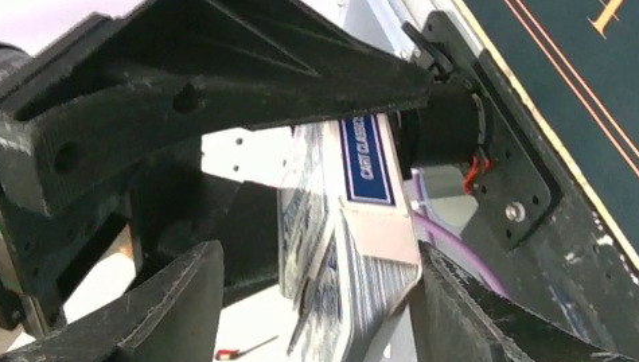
- I'd like to know the distance between the surface at (74,355) and the surface at (187,261). Give it in millimeters.
- roughly 50 millimetres
- Work out which of the surface at (74,355) and the surface at (187,261) is closer to the camera.
- The surface at (74,355) is closer.
- Who's closer to the camera, the surface at (131,245) or the surface at (600,280)?
- the surface at (131,245)
- Distance of the surface at (587,98) relative to the surface at (600,280) in millimeters?
- roughly 110 millimetres
- Could you estimate how far the surface at (587,98) is from the camera in millimeters?
- Close to 350 millimetres.
- So is the surface at (404,136) further from the camera than 700 millimetres, would you say? Write 1 for yes and 0 for no.
- 0
- Could you work out the distance between the surface at (404,136) and the surface at (131,245) in millimeters?
- Straight line: 245 millimetres.
